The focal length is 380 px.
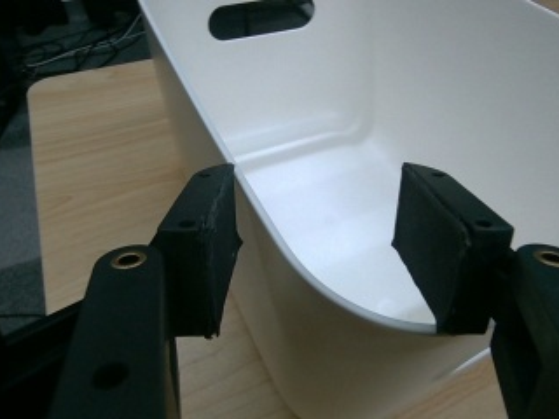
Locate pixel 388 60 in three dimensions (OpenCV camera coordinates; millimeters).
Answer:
(88, -121, 302)

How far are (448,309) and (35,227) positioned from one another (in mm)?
1246

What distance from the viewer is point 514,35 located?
218mm

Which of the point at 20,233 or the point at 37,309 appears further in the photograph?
the point at 20,233

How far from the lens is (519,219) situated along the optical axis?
233 mm

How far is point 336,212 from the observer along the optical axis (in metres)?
0.28

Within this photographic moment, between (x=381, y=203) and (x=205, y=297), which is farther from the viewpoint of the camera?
(x=381, y=203)

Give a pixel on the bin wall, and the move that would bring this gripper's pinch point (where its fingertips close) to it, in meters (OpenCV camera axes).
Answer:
(449, 96), offset (0.112, -0.076, 0.156)

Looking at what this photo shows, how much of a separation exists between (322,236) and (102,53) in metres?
1.77

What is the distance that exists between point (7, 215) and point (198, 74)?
109.6cm

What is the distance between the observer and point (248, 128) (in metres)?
0.33

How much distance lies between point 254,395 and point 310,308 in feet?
0.43

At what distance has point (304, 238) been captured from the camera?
10.54 inches

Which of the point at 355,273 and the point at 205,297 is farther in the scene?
the point at 355,273

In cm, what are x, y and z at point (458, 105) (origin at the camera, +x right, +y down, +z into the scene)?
(12.5, -7.3, 25.9)

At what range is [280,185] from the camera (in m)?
0.30

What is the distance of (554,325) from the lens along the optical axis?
55 millimetres

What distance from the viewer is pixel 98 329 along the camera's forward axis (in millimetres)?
58
